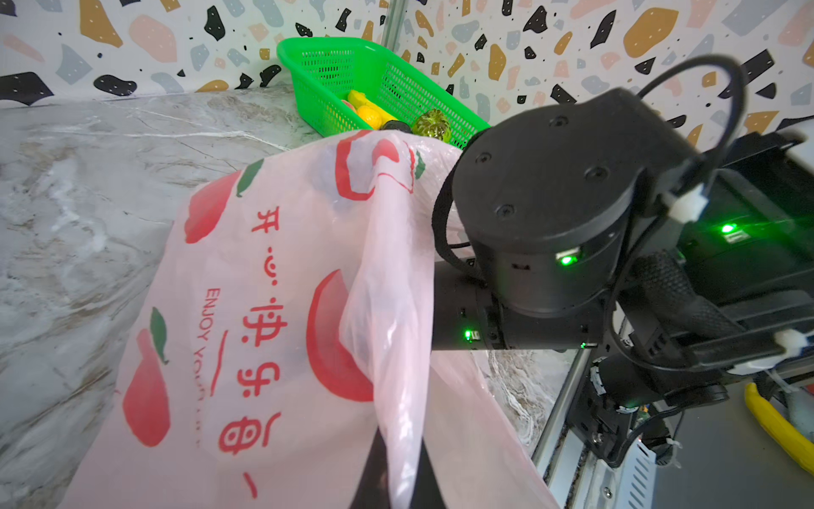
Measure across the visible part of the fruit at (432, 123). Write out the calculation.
Actual span: about 6.6 cm
Edges: (417, 119), (451, 128)
Apparent span = sqrt((451 - 417)^2 + (128 - 119)^2) = 35 px
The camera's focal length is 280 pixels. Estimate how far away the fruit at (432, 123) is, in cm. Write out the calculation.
Depth = focal length * actual span / apparent span = 280 * 6.6 / 35 = 52.8 cm
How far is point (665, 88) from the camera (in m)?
0.47
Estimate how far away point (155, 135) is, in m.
0.40
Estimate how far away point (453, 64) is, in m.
0.66
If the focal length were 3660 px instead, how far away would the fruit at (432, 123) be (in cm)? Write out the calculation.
Depth = focal length * actual span / apparent span = 3660 * 6.6 / 35 = 690.2 cm
